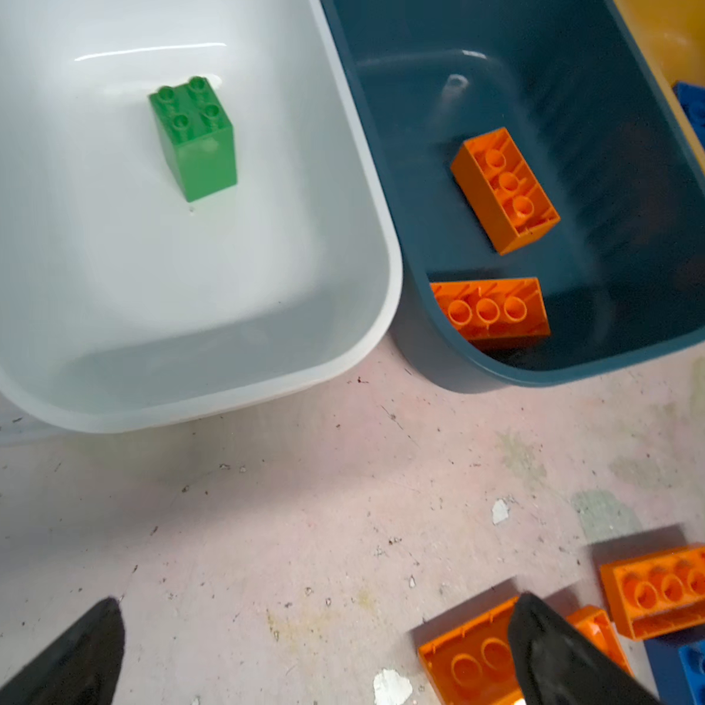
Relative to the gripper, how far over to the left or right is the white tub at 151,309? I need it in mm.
The side offset from the fingertips to the white tub at 151,309 works out to 86 mm left.
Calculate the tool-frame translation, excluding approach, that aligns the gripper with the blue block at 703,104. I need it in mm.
The in-plane displacement from the gripper axis to the blue block at 703,104 amounts to 237 mm right and 122 mm up.
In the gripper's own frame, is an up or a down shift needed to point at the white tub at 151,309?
To aim directly at the white tub at 151,309, the end effector must shift, in its own frame, up.
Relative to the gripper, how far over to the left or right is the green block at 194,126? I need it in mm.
The side offset from the fingertips to the green block at 194,126 works out to 57 mm left.
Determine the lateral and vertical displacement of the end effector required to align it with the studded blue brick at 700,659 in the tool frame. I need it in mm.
The in-plane displacement from the gripper axis to the studded blue brick at 700,659 amounts to 189 mm right and 109 mm down.
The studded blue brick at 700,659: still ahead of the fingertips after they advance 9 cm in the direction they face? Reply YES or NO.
NO.
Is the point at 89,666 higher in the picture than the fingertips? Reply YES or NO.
NO.
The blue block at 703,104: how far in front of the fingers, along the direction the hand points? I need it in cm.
Along the tool axis, the blue block at 703,104 sits beyond the tool tip by 21.9 cm.
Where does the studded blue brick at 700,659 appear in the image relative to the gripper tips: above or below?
The studded blue brick at 700,659 appears below the gripper tips in the image.
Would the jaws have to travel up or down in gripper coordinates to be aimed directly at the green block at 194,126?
In the gripper frame, pointing straight at the green block at 194,126 requires the gripper to move up.
